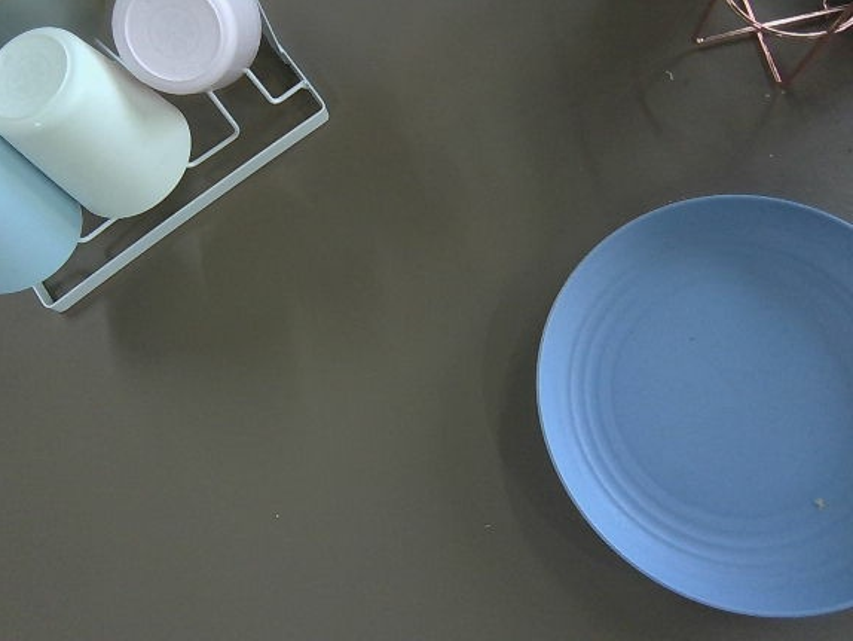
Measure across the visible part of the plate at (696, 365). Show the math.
Physical size ≈ 21.9 cm
Opposite edges: (694, 200), (694, 598)
Size in pixels = 598 - 200 = 398 px
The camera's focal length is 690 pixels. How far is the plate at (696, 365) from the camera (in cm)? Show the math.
Depth = focal length × physical size / size in pixels = 690 × 21.9 / 398 = 38.0 cm
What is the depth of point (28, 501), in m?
0.44
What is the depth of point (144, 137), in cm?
35.9
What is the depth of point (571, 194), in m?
0.44
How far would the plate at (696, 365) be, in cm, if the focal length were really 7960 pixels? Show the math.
Depth = focal length × physical size / size in pixels = 7960 × 21.9 / 398 = 438.0 cm
